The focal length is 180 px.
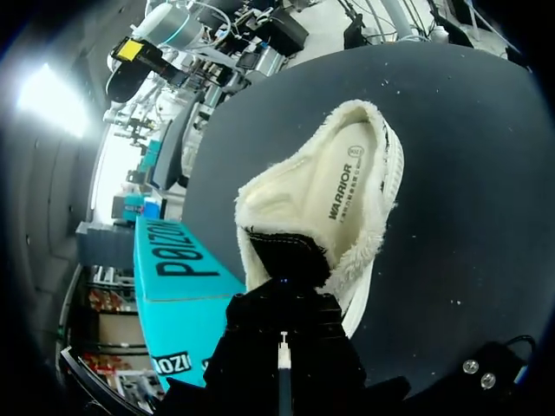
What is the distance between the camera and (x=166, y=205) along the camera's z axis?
41.25 inches

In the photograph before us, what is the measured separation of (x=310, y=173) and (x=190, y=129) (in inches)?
44.60

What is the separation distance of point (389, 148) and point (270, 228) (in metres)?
0.108

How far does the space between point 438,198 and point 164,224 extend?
55.8cm

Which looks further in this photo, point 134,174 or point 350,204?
point 134,174

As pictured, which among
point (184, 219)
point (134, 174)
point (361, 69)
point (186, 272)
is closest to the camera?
point (361, 69)

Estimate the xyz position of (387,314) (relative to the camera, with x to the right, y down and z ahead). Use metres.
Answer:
(0.095, 0.092, 0.129)

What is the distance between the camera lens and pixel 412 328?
0.355 ft

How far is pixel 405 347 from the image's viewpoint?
10.6cm

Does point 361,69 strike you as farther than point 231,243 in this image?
No

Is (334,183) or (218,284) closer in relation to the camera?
(334,183)

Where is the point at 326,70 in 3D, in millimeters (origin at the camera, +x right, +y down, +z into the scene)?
(68, -224, 218)

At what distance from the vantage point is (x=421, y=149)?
127mm

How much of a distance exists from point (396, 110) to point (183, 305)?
32.9 centimetres

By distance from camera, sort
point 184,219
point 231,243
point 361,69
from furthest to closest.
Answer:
point 184,219, point 231,243, point 361,69

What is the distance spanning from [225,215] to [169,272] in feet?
0.495

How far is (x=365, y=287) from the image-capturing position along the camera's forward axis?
0.454 feet

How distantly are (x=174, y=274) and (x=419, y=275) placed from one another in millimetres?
291

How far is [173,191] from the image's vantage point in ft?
3.681

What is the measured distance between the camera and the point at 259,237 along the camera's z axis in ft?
0.369

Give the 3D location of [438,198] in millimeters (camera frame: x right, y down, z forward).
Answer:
(133, -12, 115)

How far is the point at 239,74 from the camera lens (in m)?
1.700

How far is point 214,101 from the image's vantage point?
2481 mm
